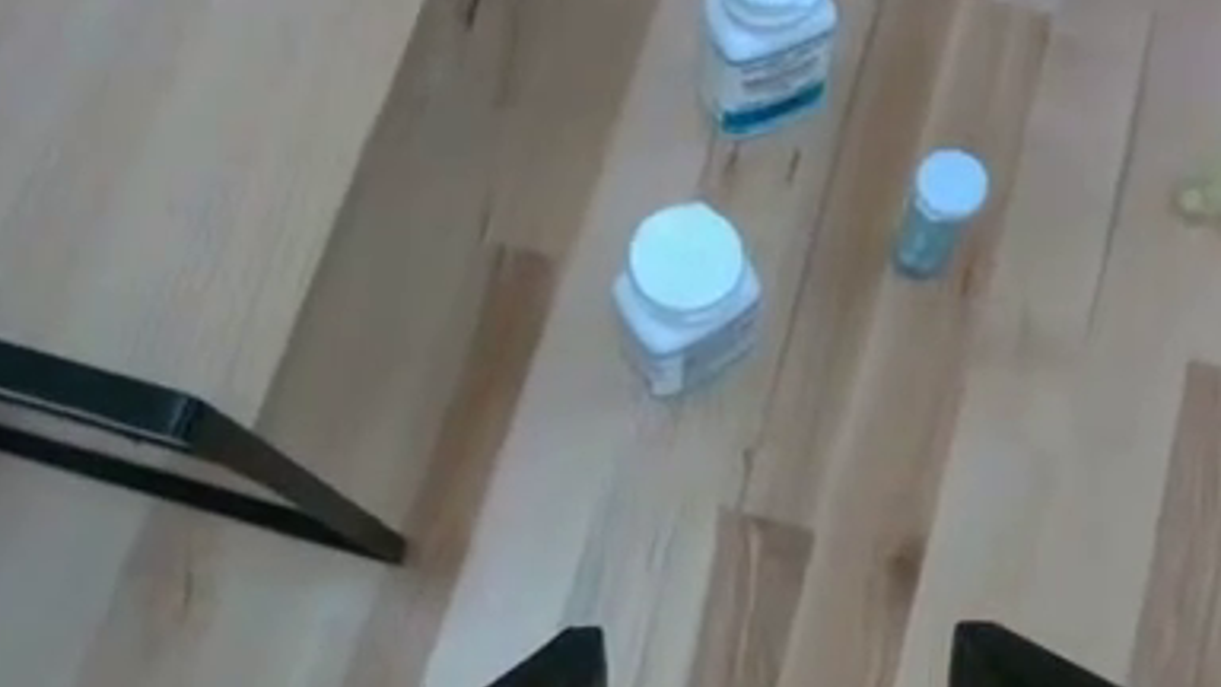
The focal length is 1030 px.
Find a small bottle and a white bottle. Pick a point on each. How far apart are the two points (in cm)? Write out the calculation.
Small bottle: pixel (952, 182), depth ≈ 38.2 cm
White bottle: pixel (771, 7), depth ≈ 37.8 cm
Offset across the image ≈ 9.3 cm
Depth offset = 38.2 − 37.8 = 0.4 cm
Distance = √(offset across the image² + depth offset²) = √(9.3² + 0.4²) = 9.3 cm
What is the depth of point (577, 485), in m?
0.420
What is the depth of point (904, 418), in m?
0.427
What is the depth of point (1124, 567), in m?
0.412
